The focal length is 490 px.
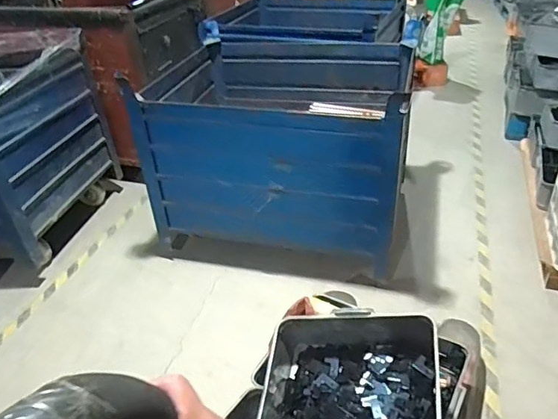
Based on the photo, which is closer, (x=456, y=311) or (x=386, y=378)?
(x=386, y=378)

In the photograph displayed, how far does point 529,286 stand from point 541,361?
0.277 meters

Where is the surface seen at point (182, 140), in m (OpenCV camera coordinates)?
(-0.343, -0.247, 1.752)

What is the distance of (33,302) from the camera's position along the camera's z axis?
1.839 m

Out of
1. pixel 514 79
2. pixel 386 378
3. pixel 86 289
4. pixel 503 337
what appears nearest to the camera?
pixel 386 378

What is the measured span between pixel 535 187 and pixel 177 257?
1.461 m

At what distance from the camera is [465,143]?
95.06 inches

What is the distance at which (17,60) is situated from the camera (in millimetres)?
2226

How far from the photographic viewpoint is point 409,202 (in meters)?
2.136

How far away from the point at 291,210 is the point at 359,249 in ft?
0.930

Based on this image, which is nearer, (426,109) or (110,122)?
(110,122)

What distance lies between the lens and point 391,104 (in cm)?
144.1

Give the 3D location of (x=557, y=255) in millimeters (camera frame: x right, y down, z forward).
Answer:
(934, 153, 1648)

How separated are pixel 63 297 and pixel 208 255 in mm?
569

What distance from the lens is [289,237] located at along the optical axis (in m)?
1.890

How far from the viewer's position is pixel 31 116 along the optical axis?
1.816 m

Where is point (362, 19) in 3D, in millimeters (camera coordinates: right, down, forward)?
(368, -830, 2155)

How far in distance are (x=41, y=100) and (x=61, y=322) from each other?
826mm

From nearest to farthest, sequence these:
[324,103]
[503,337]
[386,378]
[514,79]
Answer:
[386,378] → [503,337] → [324,103] → [514,79]

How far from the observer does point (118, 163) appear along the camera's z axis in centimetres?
233.7

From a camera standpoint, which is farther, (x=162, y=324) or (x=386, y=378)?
(x=162, y=324)

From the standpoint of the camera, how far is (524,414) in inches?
54.65

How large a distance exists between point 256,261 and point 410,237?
63.2cm
